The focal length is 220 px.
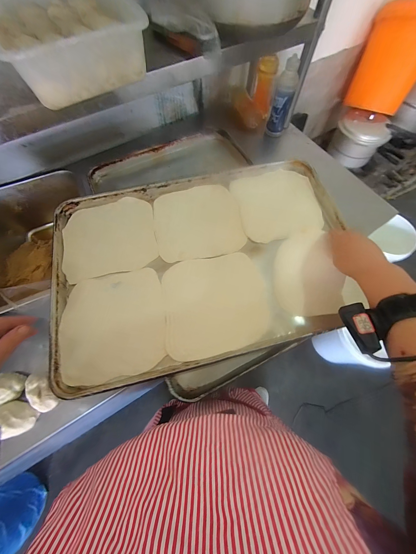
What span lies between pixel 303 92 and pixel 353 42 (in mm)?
283

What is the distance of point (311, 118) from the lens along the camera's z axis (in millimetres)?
1334

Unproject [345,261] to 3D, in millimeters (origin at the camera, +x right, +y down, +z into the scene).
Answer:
(239, -27, 376)

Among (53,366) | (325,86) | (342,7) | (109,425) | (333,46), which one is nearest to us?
(53,366)

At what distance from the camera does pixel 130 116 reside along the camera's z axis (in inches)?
31.34

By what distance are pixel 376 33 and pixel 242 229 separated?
1332mm

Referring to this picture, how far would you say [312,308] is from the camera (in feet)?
1.33

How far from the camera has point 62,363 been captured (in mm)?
365

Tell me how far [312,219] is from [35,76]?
595 mm

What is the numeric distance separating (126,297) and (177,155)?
0.43 m

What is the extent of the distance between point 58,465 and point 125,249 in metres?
0.49

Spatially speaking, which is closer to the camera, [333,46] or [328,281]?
[328,281]

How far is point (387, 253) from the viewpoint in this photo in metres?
1.17

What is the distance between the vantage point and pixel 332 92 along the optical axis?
1.26 m

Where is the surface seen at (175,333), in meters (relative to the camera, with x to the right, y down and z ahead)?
(-0.058, 0.102, 0.389)

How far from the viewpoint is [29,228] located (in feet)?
2.17

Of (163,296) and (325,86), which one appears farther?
(325,86)

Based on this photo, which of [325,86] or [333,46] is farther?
[325,86]

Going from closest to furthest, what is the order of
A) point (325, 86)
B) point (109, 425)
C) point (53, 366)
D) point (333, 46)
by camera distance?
point (53, 366) → point (109, 425) → point (333, 46) → point (325, 86)

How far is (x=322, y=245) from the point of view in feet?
1.48

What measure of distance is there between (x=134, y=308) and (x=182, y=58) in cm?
61.6

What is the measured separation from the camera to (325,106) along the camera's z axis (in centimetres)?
131.9

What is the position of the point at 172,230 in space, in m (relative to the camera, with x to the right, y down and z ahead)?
(-0.079, -0.102, 0.475)
